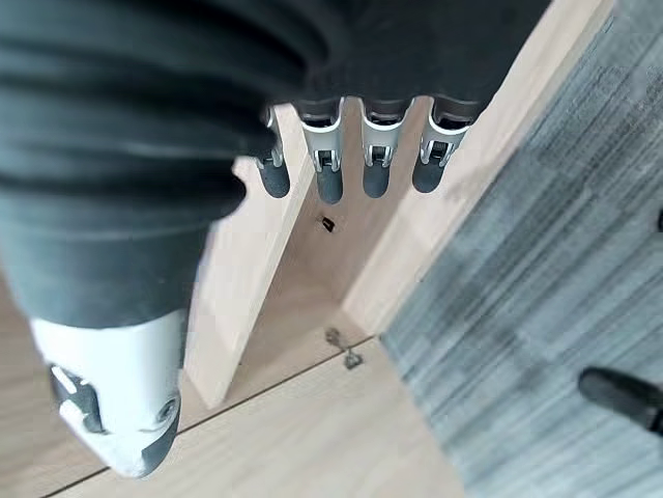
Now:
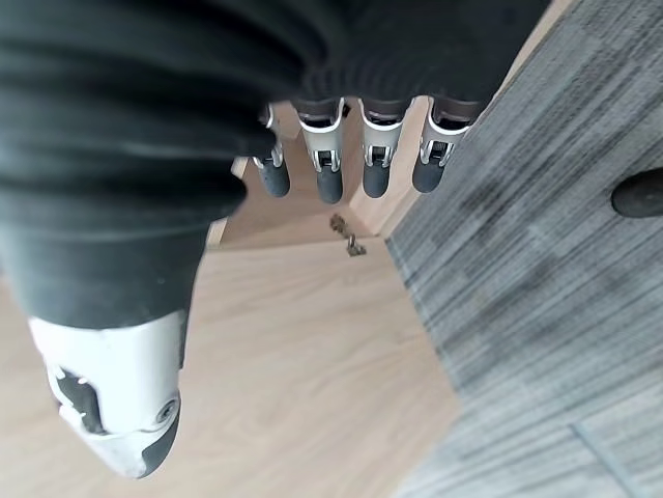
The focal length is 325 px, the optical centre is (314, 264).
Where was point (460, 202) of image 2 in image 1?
[447, 305]
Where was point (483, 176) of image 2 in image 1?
[465, 283]
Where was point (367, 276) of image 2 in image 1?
[367, 386]
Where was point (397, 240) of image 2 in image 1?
[392, 334]
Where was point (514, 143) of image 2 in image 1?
[490, 254]
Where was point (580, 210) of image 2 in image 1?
[562, 319]
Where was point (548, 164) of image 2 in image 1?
[525, 276]
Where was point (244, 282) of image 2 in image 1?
[247, 438]
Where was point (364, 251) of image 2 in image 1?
[361, 360]
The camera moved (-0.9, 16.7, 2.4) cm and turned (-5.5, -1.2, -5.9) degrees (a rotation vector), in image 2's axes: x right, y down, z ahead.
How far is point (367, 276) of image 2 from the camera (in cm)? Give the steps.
In image 1: (367, 386)
Lens distortion: small
With the camera's turn undone = (367, 386) rotated by (5.5, 1.2, 5.9) degrees = (361, 357)
Disparity in y = 357 - 276 = 81 px
Pixels from centre = 357 - 264 = 93 px
Depth = (focal length * move down - pixels from centre * move ahead) / disparity = (325 * 16.7 - 93 * 2.4) / 81 = (5427.5 - 223.2) / 81 = 5204.3 / 81 = 64.3 cm
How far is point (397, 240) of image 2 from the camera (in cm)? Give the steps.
In image 1: (392, 334)
Lens distortion: small
With the camera's turn undone = (392, 334) rotated by (5.5, 1.2, 5.9) degrees = (392, 310)
Disparity in y = 310 - 240 = 70 px
Pixels from centre = 310 - 264 = 46 px
Depth = (focal length * move down - pixels from centre * move ahead) / disparity = (325 * 16.7 - 46 * 2.4) / 70 = (5427.5 - 110.4) / 70 = 5317.1 / 70 = 76.0 cm
